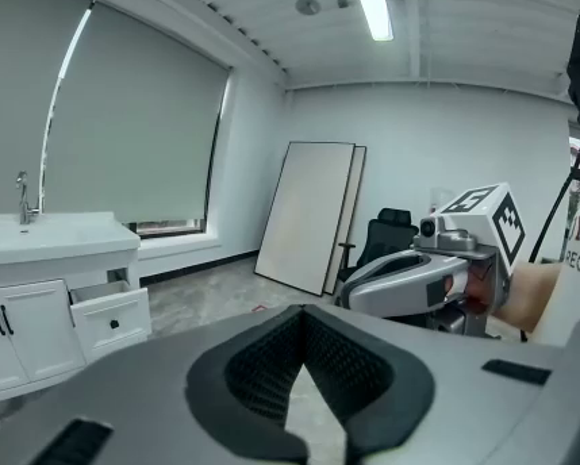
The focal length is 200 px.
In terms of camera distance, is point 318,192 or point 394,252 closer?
point 394,252

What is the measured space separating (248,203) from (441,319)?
287.6 cm

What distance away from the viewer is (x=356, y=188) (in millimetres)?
2293

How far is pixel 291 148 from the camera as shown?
2.634 m

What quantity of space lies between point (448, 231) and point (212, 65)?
300.0 cm

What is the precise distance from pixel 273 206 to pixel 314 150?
2.939 ft

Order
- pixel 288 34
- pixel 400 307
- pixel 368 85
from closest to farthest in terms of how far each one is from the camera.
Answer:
pixel 400 307 → pixel 288 34 → pixel 368 85

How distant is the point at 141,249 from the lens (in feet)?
5.779

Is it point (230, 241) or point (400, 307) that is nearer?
point (400, 307)

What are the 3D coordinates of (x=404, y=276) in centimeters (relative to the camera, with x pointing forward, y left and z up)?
(14.3, -8.7, -3.5)

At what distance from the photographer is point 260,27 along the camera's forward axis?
1716 mm

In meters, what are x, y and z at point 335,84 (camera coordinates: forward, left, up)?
(2.529, -0.676, 2.204)

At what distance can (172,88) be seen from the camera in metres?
1.734

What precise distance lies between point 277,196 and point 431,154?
202.3 cm

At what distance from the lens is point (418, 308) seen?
5.41 inches

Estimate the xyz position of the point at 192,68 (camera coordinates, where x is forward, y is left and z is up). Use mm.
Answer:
(1812, 1170, 1872)

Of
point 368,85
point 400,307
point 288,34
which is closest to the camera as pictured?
point 400,307

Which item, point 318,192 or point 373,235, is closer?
point 373,235

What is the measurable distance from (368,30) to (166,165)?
2.705 metres

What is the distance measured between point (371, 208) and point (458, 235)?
2.454 meters

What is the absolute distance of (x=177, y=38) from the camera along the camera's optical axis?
1.503 meters

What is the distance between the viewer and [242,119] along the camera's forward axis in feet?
7.885

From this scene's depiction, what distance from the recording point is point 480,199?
14.7 cm
